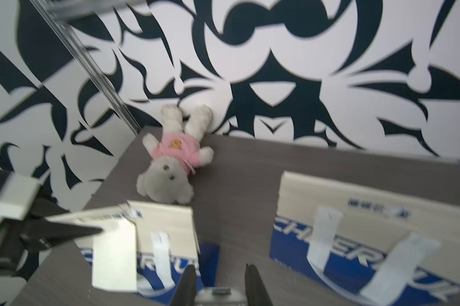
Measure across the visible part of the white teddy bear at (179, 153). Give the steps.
True size ≈ 20.6 cm
Edges: (146, 149), (212, 158)
Size in the image = √((212 - 146)² + (158 - 149)²) = 67 px
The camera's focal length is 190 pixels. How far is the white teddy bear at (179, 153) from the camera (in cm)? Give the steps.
Distance from the camera = focal length · true size / size in the image = 190 · 20.6 / 67 = 58.4 cm
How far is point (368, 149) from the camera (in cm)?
51.3
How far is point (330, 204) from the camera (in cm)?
20.6
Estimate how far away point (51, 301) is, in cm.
48.4
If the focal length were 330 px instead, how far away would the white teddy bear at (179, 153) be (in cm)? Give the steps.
Distance from the camera = focal length · true size / size in the image = 330 · 20.6 / 67 = 101.5 cm
